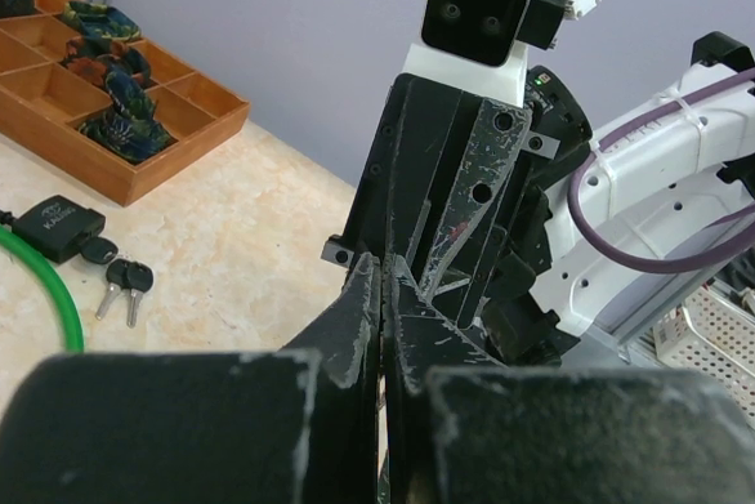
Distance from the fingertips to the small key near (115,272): 379 millimeters.
